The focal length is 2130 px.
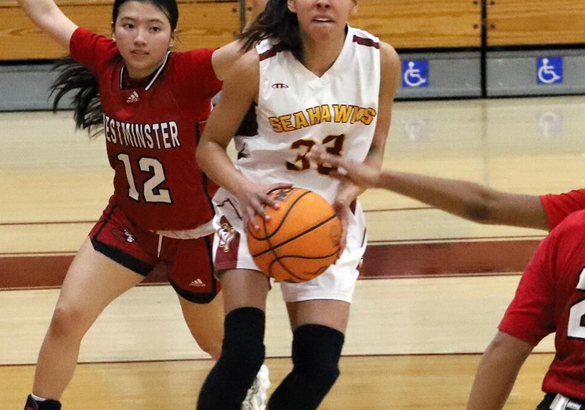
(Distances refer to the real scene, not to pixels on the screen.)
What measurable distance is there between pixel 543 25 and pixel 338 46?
12772 millimetres

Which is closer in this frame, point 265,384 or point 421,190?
point 421,190

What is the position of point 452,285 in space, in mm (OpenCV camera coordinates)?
(773, 392, 10317)

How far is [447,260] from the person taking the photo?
1105cm

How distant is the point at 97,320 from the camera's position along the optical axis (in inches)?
385

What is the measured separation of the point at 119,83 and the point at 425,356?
1.96 metres

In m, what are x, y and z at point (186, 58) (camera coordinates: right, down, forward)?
(-0.37, -0.50, 7.31)

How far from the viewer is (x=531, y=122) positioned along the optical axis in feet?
56.9

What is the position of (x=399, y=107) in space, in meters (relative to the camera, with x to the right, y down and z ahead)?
(0.96, -0.87, 19.03)

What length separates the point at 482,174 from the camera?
46.4 feet

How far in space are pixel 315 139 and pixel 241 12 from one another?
501 inches

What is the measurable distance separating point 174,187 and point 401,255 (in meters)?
4.10

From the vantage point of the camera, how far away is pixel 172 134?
284 inches

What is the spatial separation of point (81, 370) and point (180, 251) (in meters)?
1.36

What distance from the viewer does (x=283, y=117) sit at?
658 centimetres

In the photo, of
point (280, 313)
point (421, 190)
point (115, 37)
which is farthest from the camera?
point (280, 313)

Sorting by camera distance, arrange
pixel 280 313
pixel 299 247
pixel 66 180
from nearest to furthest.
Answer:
1. pixel 299 247
2. pixel 280 313
3. pixel 66 180

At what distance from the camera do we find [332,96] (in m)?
6.66

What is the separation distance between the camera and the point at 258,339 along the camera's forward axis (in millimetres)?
6192

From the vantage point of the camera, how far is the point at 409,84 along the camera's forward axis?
19471 millimetres

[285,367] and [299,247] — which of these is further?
[285,367]

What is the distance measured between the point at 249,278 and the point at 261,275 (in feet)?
0.15
